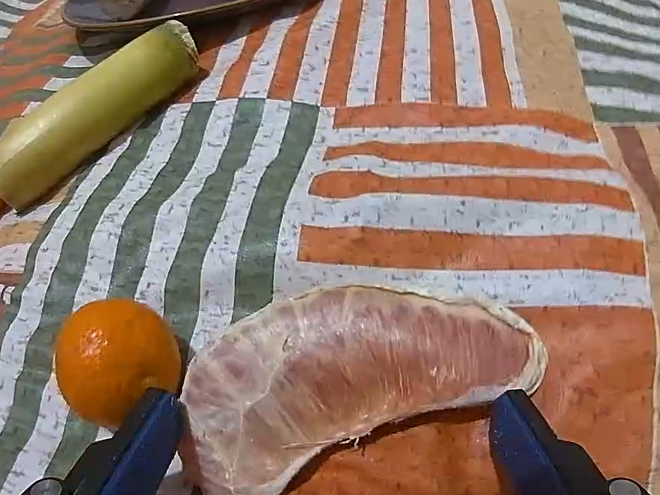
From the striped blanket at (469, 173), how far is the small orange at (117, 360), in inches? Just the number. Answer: 5.1
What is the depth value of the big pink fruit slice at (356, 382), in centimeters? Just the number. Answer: 11.4
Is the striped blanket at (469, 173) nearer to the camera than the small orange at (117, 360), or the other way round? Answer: small orange
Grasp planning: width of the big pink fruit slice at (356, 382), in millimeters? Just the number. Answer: 40
